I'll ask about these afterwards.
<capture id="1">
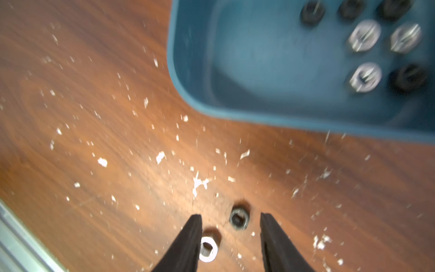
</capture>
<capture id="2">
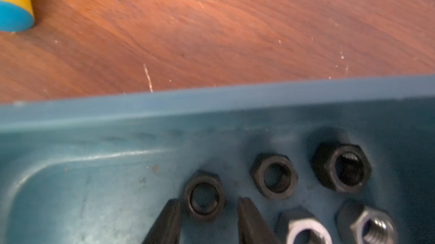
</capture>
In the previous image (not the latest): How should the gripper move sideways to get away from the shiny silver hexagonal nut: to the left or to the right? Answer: Left.
